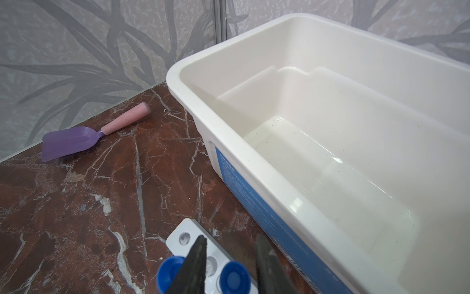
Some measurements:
Operator: What distance lies between the blue cap located at 235,276 and the tips of the gripper? [inches] Leave out the unit.
Robot: 1.0
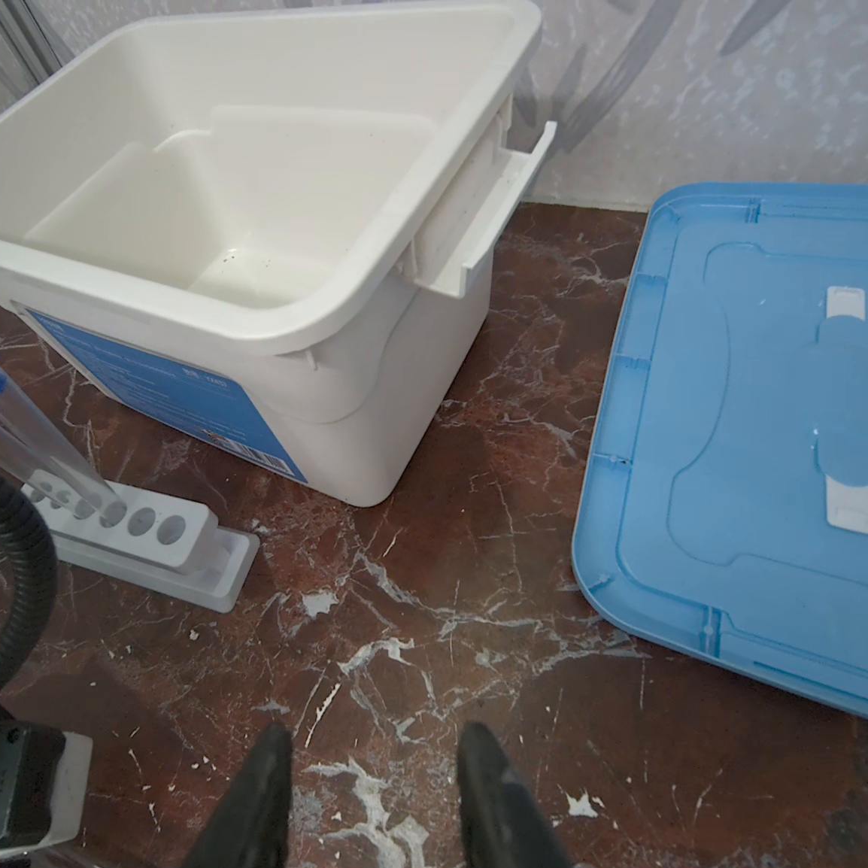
Operator: What distance lies between the white rack located at 148,531 and the tips of the gripper? [inches] Leave out the unit.
Robot: 9.2
